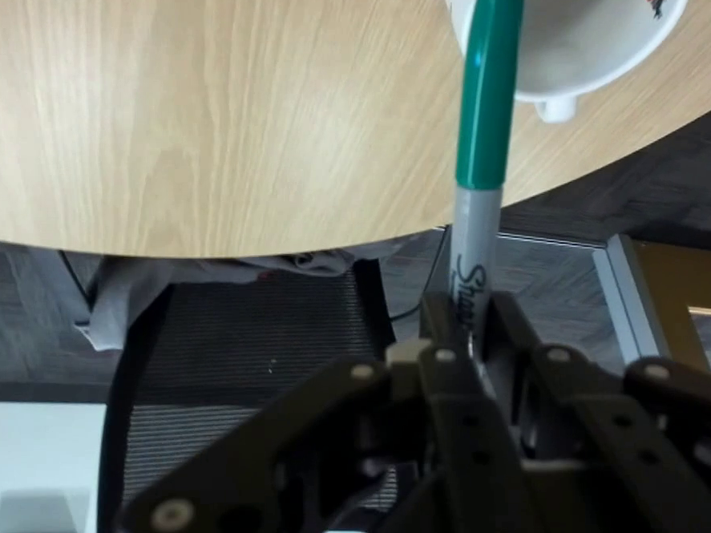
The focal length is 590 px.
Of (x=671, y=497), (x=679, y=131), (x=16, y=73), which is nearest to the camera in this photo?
(x=671, y=497)

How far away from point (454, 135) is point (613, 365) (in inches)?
126.12

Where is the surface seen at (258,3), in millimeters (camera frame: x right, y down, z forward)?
(-54, -146, 327)

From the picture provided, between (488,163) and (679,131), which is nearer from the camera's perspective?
(488,163)

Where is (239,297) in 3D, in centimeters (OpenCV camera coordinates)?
(-19.1, 5.1, 96.6)

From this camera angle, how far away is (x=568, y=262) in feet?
7.383

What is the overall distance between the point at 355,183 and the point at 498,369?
34.6 centimetres

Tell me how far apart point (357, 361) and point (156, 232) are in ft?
1.418

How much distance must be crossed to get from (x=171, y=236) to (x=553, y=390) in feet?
1.508

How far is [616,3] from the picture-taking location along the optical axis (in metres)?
0.262

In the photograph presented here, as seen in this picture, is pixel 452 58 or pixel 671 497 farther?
pixel 452 58

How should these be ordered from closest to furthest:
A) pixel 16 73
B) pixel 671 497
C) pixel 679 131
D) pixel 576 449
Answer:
pixel 671 497, pixel 576 449, pixel 16 73, pixel 679 131

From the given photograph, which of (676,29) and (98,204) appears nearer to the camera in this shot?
(676,29)

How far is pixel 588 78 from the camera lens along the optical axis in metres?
0.265

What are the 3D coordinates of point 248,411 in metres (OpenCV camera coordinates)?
(-0.165, 0.224, 0.906)

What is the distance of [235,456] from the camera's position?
0.096m

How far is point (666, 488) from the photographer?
3.18 inches

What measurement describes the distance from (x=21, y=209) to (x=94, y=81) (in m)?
0.165

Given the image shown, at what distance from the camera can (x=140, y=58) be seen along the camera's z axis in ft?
1.158

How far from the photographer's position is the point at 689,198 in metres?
1.947

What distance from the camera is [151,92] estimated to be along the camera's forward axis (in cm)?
37.6

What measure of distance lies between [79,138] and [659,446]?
412 millimetres

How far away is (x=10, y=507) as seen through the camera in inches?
101.28
